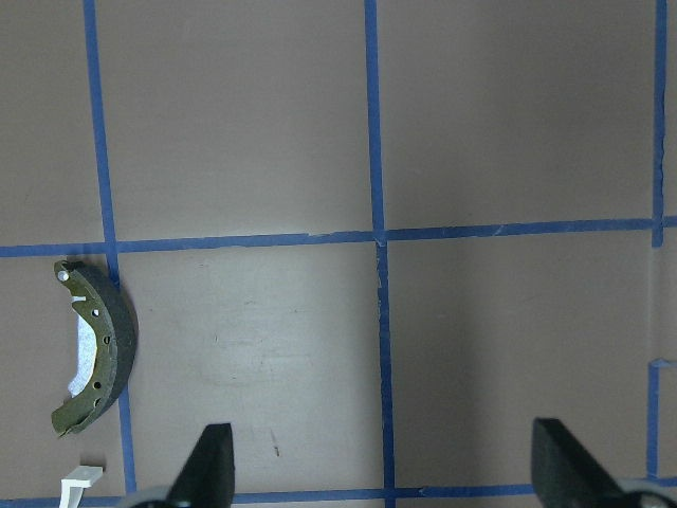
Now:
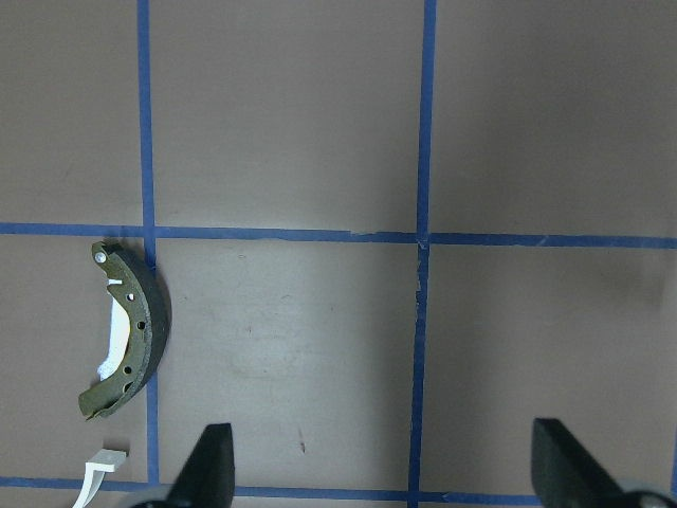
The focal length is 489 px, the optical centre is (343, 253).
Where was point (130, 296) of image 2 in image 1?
[95, 312]
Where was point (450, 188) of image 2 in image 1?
[403, 185]
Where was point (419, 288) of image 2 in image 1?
[380, 285]
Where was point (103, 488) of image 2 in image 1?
[82, 504]
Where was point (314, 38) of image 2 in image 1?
[259, 47]
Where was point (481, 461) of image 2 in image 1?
[455, 454]
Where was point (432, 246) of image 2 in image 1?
[389, 243]
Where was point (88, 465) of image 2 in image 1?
[64, 482]
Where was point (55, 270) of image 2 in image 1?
[21, 291]
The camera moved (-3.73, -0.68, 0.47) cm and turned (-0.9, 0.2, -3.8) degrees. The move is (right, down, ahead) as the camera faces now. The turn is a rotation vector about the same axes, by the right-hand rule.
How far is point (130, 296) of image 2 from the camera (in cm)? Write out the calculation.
Match in image 1: (95, 312)
Lens distortion: small
With the camera's turn undone = (95, 312) rotated by (0.9, -0.2, 3.8) degrees = (90, 288)
Shift in x = 90 - 130 = -40 px
Pixels from centre = 90 - 343 = -253 px
Depth = (focal length * move right - pixels from centre * move ahead) / shift = (489 * (-3.73) - (-253) * 0.47) / (-40) = (-1823.97 - (-118.91)) / (-40) = -1705.06 / (-40) = 42.6 cm
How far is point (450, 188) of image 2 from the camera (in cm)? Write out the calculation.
Match in image 1: (403, 185)
Lens distortion: small
With the camera's turn undone = (403, 185) rotated by (0.9, -0.2, 3.8) degrees = (406, 181)
Shift in x = 406 - 450 = -44 px
Pixels from centre = 406 - 343 = 63 px
Depth = (focal length * move right - pixels from centre * move ahead) / shift = (489 * (-3.73) - 63 * 0.47) / (-44) = (-1823.97 - 29.61) / (-44) = -1853.58 / (-44) = 42.1 cm
